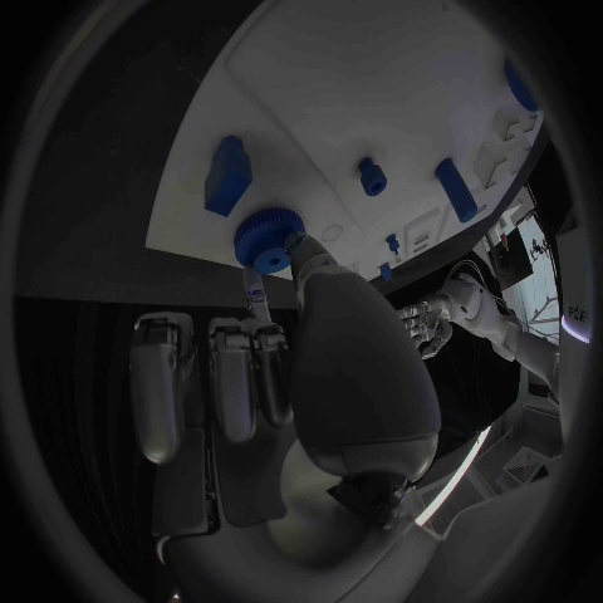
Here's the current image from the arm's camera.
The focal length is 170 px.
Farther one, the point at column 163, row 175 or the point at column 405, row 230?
the point at column 405, row 230
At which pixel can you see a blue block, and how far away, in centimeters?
column 228, row 173, 5.5cm
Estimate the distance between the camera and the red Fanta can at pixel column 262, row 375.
I don't see a red Fanta can.
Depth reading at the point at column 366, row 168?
Somewhere near 7.7cm.
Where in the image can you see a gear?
column 265, row 240
